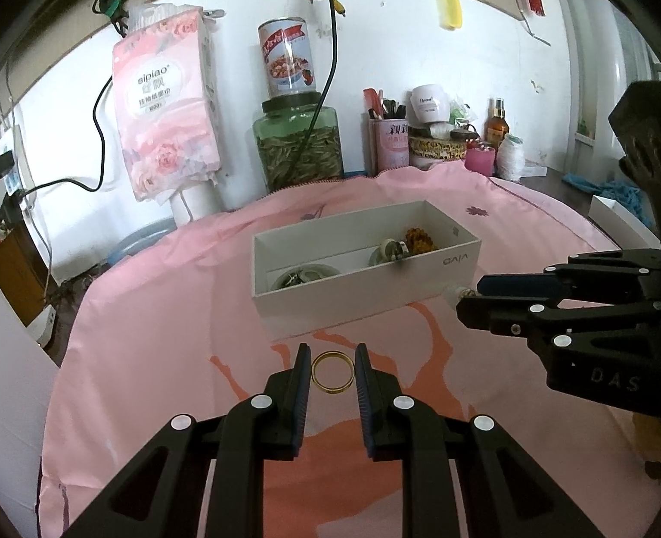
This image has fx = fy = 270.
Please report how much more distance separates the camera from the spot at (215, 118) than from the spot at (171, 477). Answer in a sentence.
Along the optical axis, the spot at (215, 118) lies beyond the spot at (171, 477) by 254 millimetres.
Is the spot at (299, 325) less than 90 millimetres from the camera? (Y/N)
N
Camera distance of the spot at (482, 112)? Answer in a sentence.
The spot at (482, 112) appears at a camera distance of 445 millimetres.
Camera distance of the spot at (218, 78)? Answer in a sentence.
From where the picture was taken, the spot at (218, 78) is about 306 millimetres away.
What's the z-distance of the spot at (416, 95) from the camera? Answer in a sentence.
The z-distance from the camera to the spot at (416, 95) is 369 millimetres.
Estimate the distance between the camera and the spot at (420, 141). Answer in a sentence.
From the viewpoint of this photo, the spot at (420, 141) is 386 millimetres away.
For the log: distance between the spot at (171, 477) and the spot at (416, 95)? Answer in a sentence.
The distance from the spot at (171, 477) to the spot at (416, 95) is 514 millimetres.
